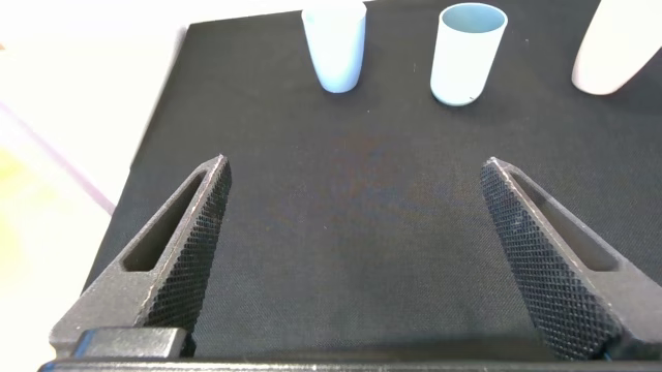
Distance of point x=68, y=163 from the lens? -> Relative to the camera, point x=68, y=163 sits at a depth of 34.2 cm.
Distance between point x=355, y=74 and point x=597, y=298 please -> distance from point x=355, y=74 to point x=597, y=298 is roughly 42.0 cm
Between point x=242, y=97 and point x=174, y=298, which is further from where the shot was taken? -> Ranking point x=174, y=298 and point x=242, y=97 by depth, the farther comes out as point x=242, y=97.
Is the distance from the camera to point x=355, y=74 greater than the distance to point x=597, y=298? -> Yes
Farther one, point x=339, y=128 or point x=319, y=249? -> Of point x=339, y=128 and point x=319, y=249, the one farther from the camera is point x=339, y=128.
